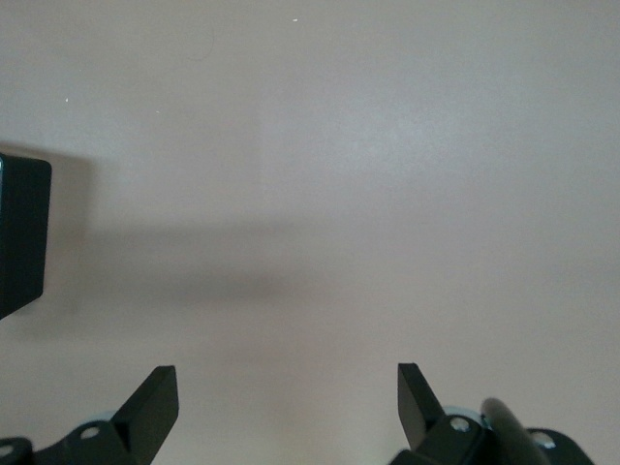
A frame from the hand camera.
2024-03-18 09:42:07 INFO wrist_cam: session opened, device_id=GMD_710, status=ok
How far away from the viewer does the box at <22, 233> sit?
Approximately 52.1cm.

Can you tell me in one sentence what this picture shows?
A robot gripper's two fingers reach in from the bottom of the view over a plain, pale surface, with part of a dark, boxy object at the left edge.

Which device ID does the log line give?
GMD_710

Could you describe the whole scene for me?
The view is mostly a smooth, pale greyish-beige surface with a soft sheen and a few tiny specks. Two gripper fingers come in from the bottom, one on the left and one on the right, with nothing held between them. A dark, boxy object is partly visible at the left edge, and soft shadows fall across the surface near it.

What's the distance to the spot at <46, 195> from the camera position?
Approximately 56.5cm.

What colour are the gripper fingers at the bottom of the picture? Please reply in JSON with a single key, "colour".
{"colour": "black"}

